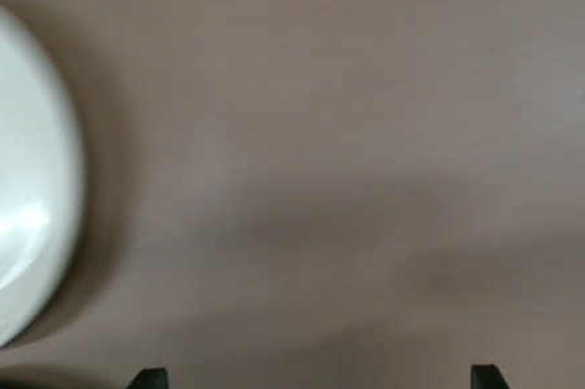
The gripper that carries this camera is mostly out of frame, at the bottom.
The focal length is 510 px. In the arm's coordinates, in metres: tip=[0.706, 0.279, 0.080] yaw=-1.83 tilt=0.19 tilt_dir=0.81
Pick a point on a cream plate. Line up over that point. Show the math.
Cream plate: pixel (4, 137)
Going straight down, the gripper lands at: (361, 305)
Gap right in the image ≈ -0.188 m
Gap up in the image ≈ 0.086 m
Image right, in the arm's axes = (cos(yaw), sin(yaw)) = (cos(-1.83), sin(-1.83)) = (-0.256, -0.967)
Image up, in the arm's axes = (-sin(yaw), cos(yaw)) = (0.967, -0.256)
Move = gap right × image right + gap up × image up = -0.188 × (-0.256, -0.967) + 0.086 × (0.967, -0.256) = (0.131, 0.160) m
Goal = tip + move = (0.706, 0.279) + (0.131, 0.160) = (0.837, 0.439) m
Length of the move = √(0.131² + 0.160²) = 0.207 m
Lined up before moving (within 0.02 m)? 0.207 ≥ 0.02, so no
